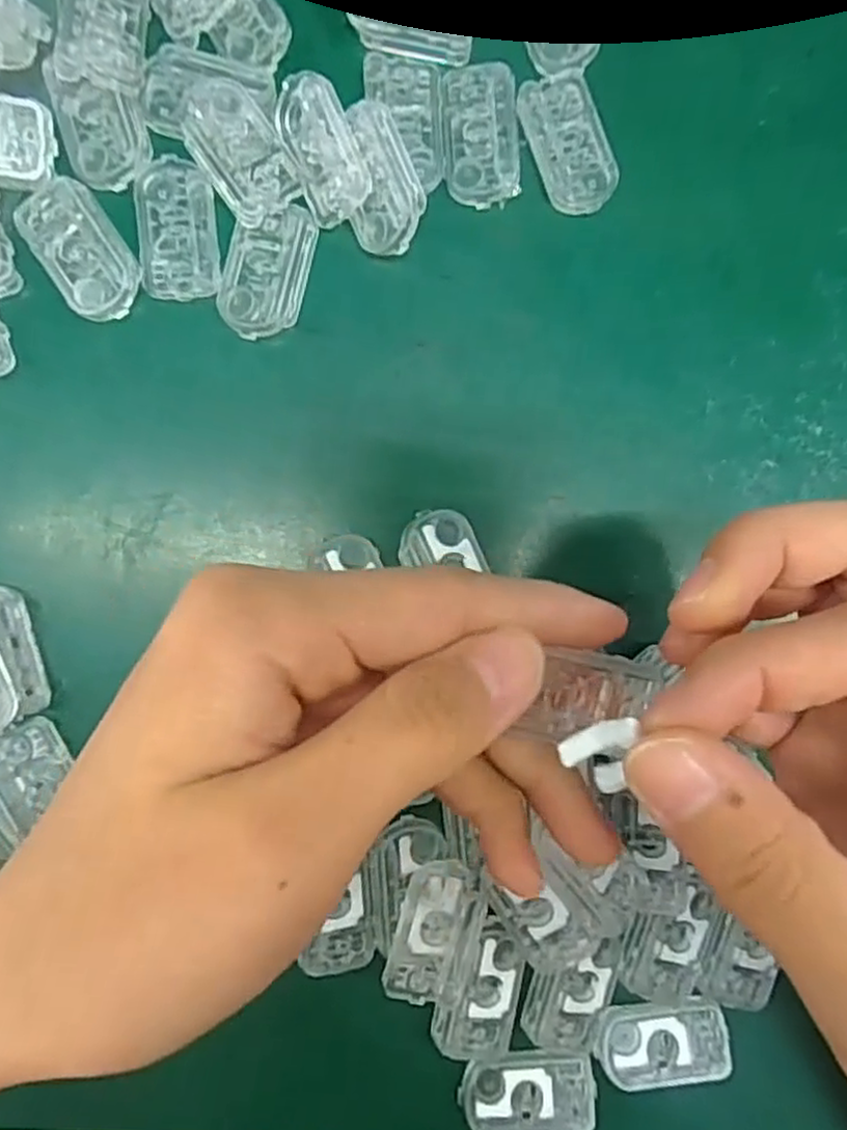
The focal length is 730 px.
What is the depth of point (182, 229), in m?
0.196
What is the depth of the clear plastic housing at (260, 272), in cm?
20.1
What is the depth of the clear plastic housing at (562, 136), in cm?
20.6
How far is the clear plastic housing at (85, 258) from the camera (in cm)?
19.6
